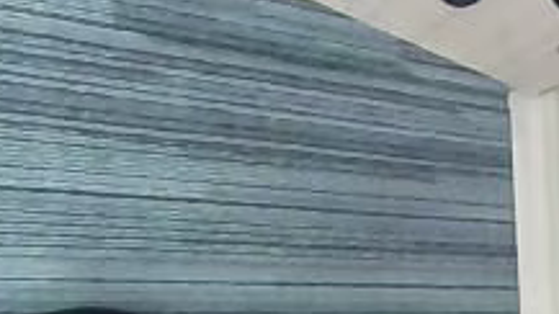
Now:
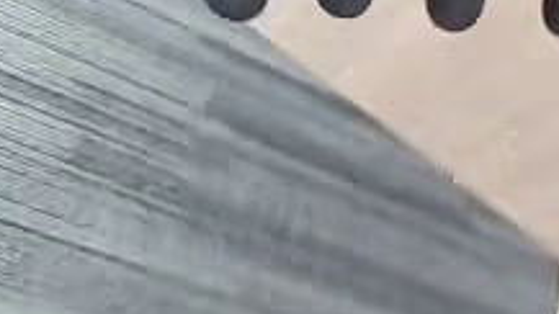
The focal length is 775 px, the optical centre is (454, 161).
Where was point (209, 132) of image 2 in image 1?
[127, 45]
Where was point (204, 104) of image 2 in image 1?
[111, 17]
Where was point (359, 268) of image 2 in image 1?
[317, 139]
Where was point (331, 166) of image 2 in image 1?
[259, 47]
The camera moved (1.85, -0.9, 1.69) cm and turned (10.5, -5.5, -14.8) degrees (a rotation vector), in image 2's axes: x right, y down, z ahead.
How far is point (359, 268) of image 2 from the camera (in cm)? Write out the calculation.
Match in image 1: (317, 139)
Lens distortion: small
Corrected for the turn = (317, 139) rotated by (-10.5, 5.5, 14.8) degrees = (383, 255)
Disparity in x = 383 − 359 = 24 px
Pixels from centre = 383 − 454 = -71 px
Depth = (focal length × move right − pixels from centre × move ahead) / disparity = (775 × 1.85 − (-71) × 1.69) / 24 = (1433.75 − (-119.99)) / 24 = 1553.74 / 24 = 64.7 cm
